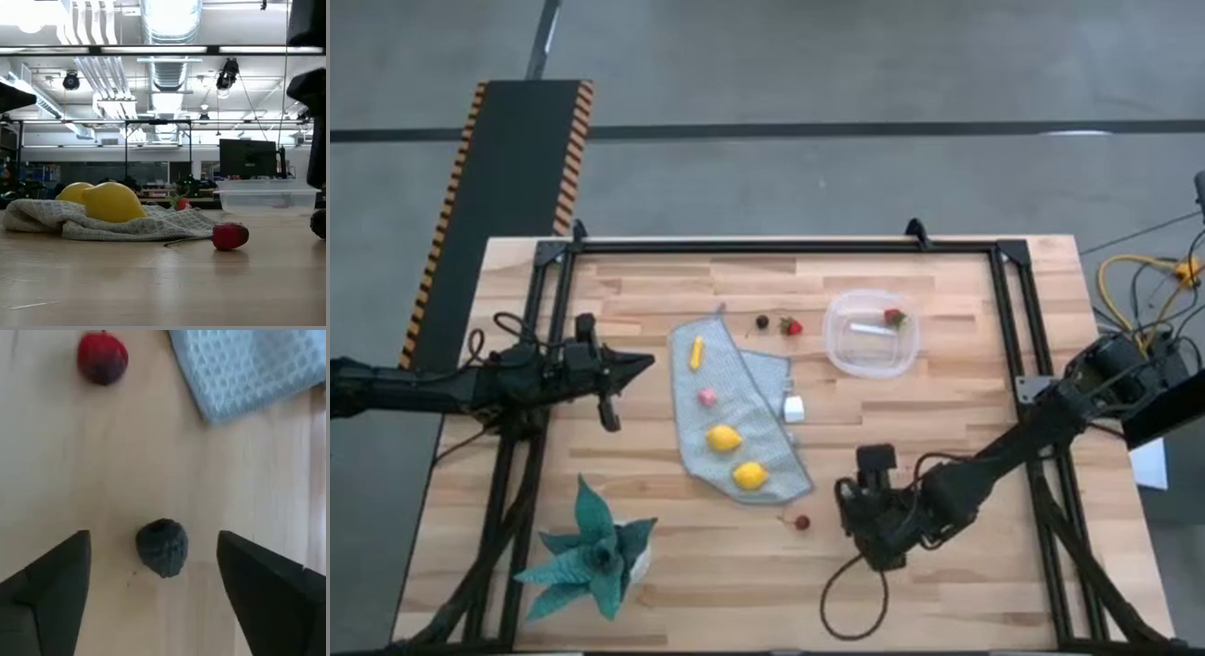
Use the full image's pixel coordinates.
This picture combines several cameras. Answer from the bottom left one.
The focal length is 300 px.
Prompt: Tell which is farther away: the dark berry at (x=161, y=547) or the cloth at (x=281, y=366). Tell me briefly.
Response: the cloth

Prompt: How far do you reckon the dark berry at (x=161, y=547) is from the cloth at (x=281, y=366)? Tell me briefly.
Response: Best guess: 125 mm.

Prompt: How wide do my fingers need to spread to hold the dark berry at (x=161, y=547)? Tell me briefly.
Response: The dark berry at (x=161, y=547): about 24 mm.

